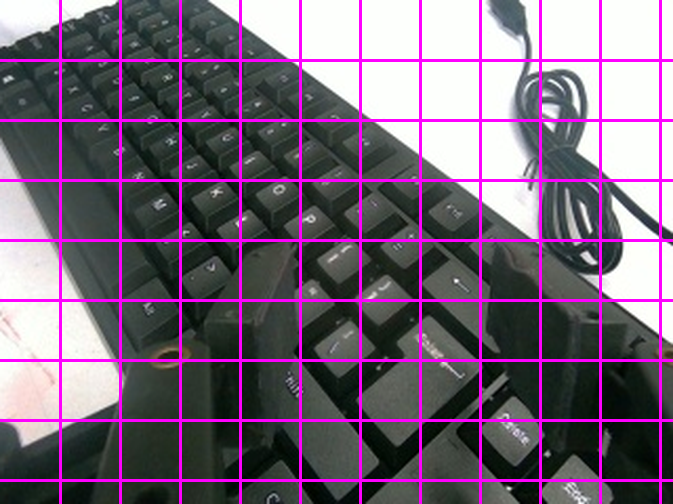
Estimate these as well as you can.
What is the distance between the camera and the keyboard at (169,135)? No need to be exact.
8 inches
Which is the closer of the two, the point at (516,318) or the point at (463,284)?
the point at (516,318)
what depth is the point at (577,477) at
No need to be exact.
4 inches
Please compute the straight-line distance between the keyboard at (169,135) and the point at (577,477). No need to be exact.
7 inches
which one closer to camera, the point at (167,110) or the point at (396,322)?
the point at (396,322)
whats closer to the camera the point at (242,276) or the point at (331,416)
the point at (242,276)
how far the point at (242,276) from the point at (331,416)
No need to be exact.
2 inches
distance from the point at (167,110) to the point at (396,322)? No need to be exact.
6 inches
